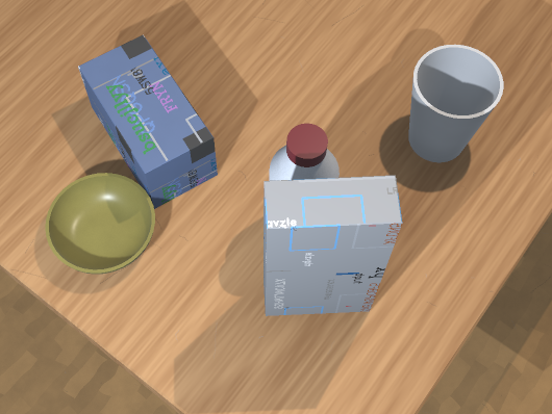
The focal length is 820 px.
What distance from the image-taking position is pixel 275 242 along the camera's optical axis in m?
0.558

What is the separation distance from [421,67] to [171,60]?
10.01 inches

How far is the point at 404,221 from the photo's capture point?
74.2 centimetres

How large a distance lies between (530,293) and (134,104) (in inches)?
37.94

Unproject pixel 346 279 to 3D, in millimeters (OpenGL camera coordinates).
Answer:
(53, -55, -630)

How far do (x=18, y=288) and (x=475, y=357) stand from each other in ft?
2.615

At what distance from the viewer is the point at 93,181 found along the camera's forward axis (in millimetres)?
730

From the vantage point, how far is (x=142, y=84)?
0.717 metres

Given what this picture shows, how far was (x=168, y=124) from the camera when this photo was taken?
70.0 cm

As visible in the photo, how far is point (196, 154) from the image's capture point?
2.305ft

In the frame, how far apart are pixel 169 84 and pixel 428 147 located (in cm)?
23.9

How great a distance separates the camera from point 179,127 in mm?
699

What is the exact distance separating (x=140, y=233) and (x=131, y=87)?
12.9cm

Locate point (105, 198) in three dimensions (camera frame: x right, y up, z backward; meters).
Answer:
(-0.154, 0.008, -0.738)

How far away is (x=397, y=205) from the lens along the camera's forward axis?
1.785ft

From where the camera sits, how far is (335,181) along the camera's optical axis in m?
0.551

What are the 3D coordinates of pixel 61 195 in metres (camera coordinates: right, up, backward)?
(-0.189, 0.010, -0.717)
